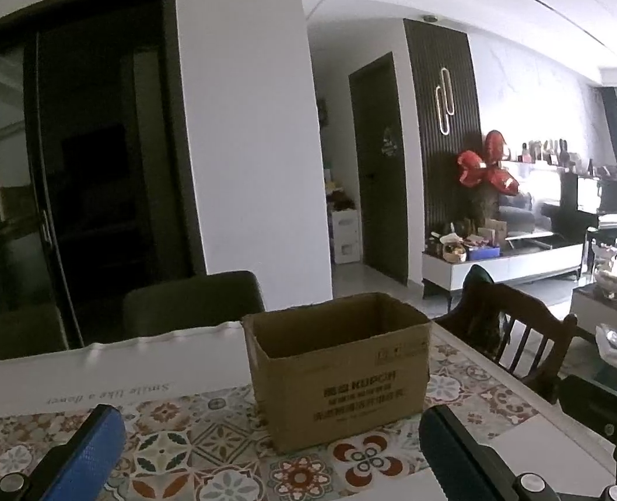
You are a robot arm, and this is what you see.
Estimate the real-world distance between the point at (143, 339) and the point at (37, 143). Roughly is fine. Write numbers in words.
One hundred twenty-eight centimetres.
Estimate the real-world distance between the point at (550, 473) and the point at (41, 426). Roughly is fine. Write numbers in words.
Eighty-one centimetres.
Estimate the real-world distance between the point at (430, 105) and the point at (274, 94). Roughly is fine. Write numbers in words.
One hundred sixty-two centimetres.
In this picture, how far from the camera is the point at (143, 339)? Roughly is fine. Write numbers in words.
Eighty centimetres.
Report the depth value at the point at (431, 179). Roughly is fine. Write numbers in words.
Two hundred seventy-four centimetres.
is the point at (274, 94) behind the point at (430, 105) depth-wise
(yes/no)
No.
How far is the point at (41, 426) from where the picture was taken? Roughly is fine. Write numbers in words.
Forty-five centimetres.
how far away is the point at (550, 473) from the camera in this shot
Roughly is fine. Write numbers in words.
Thirty-two centimetres.
